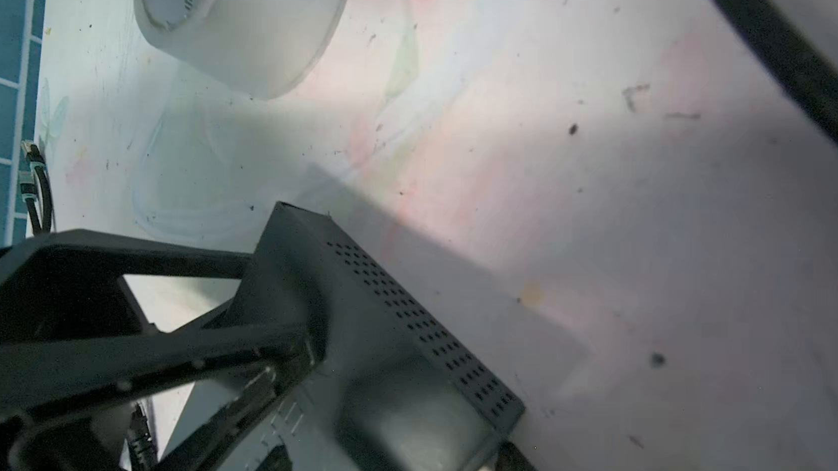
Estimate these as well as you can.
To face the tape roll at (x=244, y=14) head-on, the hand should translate 5.1 cm to the left and 10.9 cm up.
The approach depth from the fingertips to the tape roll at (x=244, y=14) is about 8.9 cm.
